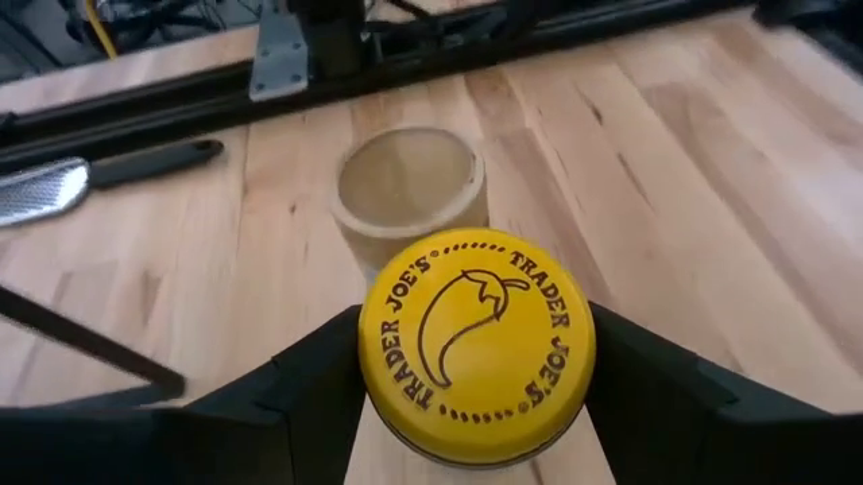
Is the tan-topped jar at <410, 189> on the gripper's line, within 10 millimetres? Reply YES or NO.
NO
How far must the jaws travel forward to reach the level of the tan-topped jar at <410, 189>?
Around 2.4 inches to go.
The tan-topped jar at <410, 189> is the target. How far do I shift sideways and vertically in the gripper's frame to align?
Move the gripper 0.8 inches to the left and 0.8 inches up.
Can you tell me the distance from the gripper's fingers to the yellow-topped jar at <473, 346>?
That's about 1.0 inches.
